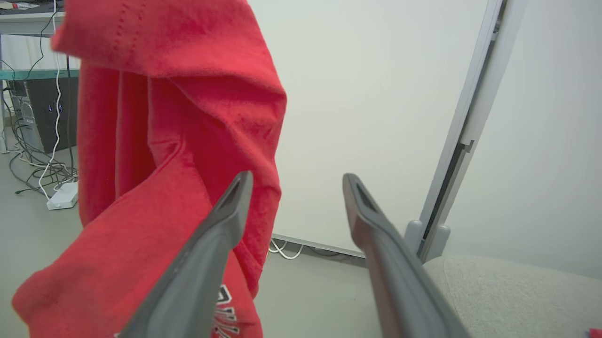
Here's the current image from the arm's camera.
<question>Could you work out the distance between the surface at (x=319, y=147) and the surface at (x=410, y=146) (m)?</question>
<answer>approx 0.250 meters</answer>
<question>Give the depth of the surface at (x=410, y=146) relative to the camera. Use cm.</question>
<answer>Roughly 61.5 centimeters.</answer>
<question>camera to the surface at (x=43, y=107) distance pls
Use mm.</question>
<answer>Roughly 1356 millimeters.</answer>
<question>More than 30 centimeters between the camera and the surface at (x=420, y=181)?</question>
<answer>Yes.</answer>
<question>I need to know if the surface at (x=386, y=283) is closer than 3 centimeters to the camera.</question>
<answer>No.</answer>
